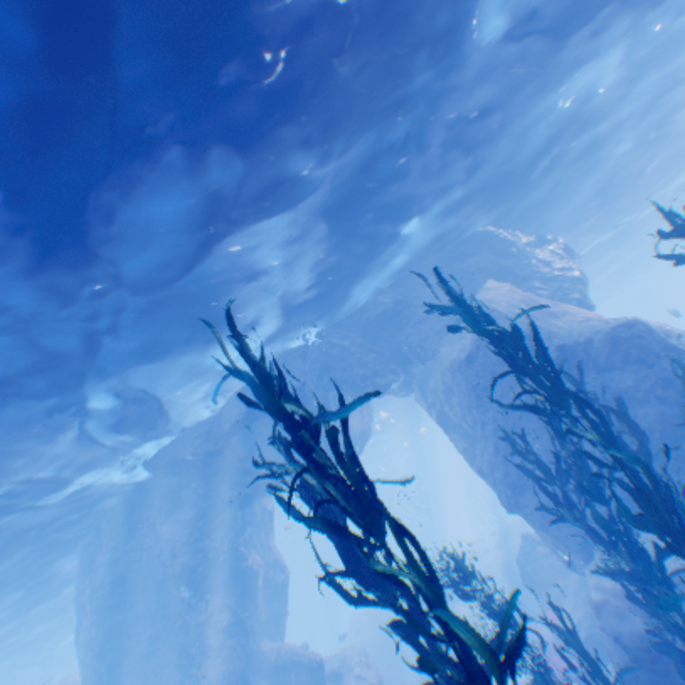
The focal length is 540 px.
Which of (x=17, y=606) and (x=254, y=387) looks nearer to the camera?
(x=254, y=387)

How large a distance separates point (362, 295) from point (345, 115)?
8455mm

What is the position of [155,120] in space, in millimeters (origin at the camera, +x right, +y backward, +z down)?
(-2784, -7655, -3311)

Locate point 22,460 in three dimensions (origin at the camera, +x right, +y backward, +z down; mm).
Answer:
(-8686, -14222, 3157)

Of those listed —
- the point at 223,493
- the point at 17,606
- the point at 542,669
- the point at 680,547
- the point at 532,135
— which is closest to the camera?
the point at 680,547

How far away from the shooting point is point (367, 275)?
55.1 feet

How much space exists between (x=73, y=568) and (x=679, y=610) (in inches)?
1071

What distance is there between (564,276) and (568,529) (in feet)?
25.8

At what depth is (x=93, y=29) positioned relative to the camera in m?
6.09

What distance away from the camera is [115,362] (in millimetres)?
12711

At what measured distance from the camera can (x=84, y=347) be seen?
452 inches

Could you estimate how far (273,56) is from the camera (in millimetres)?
7901

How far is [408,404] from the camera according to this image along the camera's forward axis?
41284 millimetres

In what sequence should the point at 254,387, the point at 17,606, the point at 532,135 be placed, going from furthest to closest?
the point at 17,606 > the point at 532,135 > the point at 254,387

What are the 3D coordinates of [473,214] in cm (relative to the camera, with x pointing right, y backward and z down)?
(418, -1749, -418)

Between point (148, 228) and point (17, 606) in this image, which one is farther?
point (17, 606)

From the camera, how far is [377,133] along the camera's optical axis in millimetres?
11008

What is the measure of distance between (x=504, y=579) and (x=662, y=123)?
23.1 m

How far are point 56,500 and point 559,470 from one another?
1623cm

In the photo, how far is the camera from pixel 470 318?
23.5ft

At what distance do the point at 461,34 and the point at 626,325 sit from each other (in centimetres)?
754

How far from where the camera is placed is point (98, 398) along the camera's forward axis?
1369 centimetres
